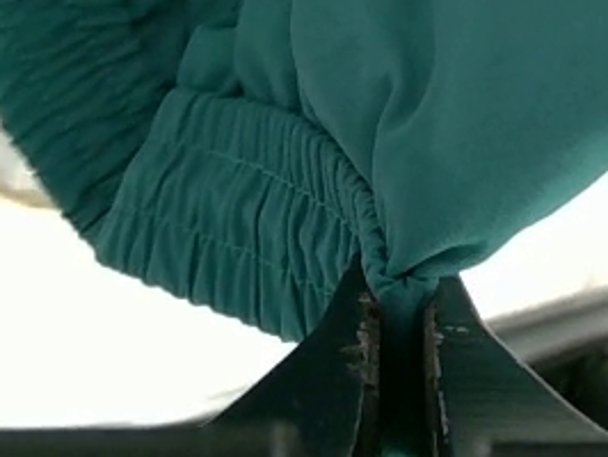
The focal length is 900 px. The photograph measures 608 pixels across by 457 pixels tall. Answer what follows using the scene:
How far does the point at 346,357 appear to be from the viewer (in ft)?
0.324

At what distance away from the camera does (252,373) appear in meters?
0.378

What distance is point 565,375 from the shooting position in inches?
23.10

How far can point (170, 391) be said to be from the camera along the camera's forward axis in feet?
1.141

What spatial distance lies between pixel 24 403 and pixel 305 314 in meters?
0.170

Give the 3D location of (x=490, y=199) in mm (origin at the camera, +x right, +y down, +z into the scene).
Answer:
(29, -4, 137)

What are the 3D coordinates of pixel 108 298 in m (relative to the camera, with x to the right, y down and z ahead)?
(-0.065, 0.023, 0.312)

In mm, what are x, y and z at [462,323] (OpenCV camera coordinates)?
(20, 12, 109)

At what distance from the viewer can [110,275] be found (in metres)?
0.310

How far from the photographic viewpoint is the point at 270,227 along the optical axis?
17.3 centimetres

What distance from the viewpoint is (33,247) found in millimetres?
287

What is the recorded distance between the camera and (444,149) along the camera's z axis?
5.56 inches

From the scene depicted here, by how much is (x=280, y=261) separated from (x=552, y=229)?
402 millimetres

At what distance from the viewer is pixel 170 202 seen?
0.616ft
